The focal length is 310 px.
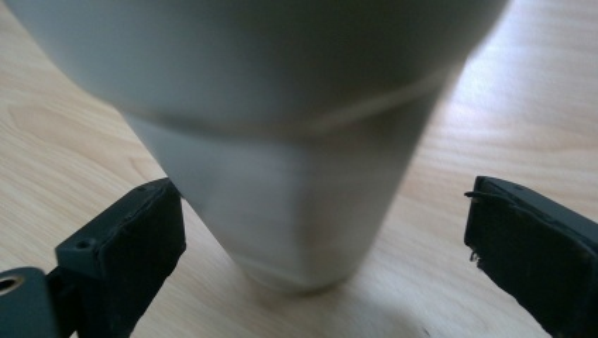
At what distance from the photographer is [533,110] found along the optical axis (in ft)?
0.648

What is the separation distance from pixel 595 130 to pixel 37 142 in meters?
0.358

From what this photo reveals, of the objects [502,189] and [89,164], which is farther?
[89,164]

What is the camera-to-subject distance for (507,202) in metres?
0.074

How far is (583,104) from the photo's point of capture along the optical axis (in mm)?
198

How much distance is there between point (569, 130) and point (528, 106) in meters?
0.027

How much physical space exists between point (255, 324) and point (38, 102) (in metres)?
0.243

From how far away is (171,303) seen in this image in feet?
0.446

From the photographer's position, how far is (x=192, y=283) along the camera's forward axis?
141 mm

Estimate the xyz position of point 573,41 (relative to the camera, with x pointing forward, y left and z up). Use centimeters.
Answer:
(24.4, -21.9, 10.2)

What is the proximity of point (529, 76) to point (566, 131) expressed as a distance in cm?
5.6

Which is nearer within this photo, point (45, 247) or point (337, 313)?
point (337, 313)

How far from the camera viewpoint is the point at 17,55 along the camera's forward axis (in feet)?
0.932

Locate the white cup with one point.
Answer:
(282, 141)

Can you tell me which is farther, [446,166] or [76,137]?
[76,137]

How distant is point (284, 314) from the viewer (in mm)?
130

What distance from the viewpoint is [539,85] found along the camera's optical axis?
0.699 ft

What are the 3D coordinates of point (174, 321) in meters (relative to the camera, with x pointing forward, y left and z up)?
(0.131, 0.054, -0.066)
